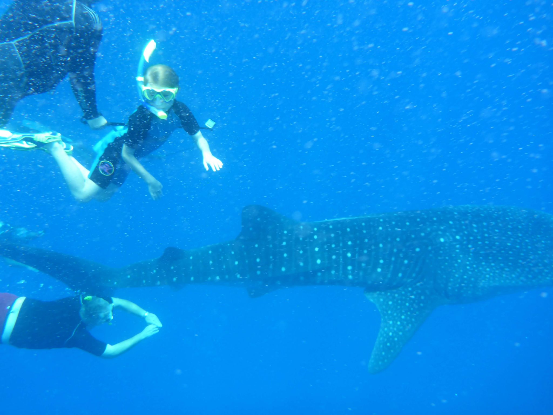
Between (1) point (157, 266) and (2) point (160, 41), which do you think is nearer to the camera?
(1) point (157, 266)

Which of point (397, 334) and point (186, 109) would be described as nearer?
point (186, 109)

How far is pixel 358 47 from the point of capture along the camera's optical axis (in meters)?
15.2

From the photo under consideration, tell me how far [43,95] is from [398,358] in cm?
1818

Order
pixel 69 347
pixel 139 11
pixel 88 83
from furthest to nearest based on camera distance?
1. pixel 139 11
2. pixel 69 347
3. pixel 88 83

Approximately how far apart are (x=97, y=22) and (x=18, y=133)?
1.98 m

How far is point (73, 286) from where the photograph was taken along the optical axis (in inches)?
244

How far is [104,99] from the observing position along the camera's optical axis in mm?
13031

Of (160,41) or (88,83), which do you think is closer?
(88,83)

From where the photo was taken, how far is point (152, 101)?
4.08m

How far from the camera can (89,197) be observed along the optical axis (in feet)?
15.6

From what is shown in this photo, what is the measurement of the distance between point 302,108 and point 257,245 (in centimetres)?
1085

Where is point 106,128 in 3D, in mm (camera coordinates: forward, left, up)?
(11805, 6769, 3161)

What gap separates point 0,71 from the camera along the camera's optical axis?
10.5ft

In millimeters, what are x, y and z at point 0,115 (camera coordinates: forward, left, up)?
(3623, 3373, 1122)

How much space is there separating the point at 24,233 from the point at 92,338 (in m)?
5.16

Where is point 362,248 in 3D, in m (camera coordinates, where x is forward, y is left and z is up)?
(5.55, -1.61, -0.78)

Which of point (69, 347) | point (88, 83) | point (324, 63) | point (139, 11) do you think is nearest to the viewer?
point (88, 83)

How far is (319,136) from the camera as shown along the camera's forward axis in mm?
14961

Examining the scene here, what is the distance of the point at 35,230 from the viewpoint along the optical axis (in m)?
10.3

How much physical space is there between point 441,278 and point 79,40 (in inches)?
267

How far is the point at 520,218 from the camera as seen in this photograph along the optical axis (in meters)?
6.12

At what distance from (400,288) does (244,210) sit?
3.40m
